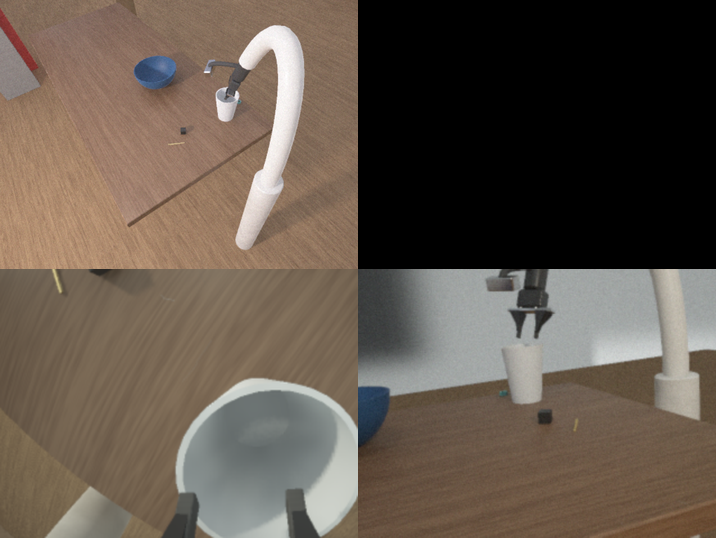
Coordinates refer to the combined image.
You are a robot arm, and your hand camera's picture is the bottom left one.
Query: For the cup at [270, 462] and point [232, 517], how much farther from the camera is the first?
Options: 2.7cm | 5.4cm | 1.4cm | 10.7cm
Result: 5.4cm
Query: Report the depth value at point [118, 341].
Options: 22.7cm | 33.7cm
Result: 22.7cm
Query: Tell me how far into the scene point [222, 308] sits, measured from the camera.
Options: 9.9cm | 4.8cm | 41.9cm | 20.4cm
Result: 20.4cm
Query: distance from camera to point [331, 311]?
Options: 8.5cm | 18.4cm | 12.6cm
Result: 18.4cm
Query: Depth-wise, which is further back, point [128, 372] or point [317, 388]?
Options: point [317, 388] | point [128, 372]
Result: point [128, 372]
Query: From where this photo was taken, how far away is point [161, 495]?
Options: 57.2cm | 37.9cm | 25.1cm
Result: 25.1cm
